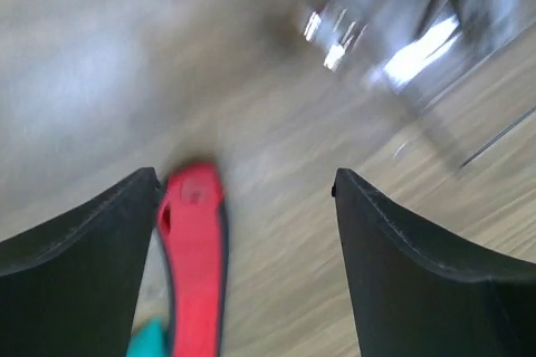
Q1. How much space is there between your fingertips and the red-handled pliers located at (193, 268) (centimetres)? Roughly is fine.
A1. About 11 centimeters.

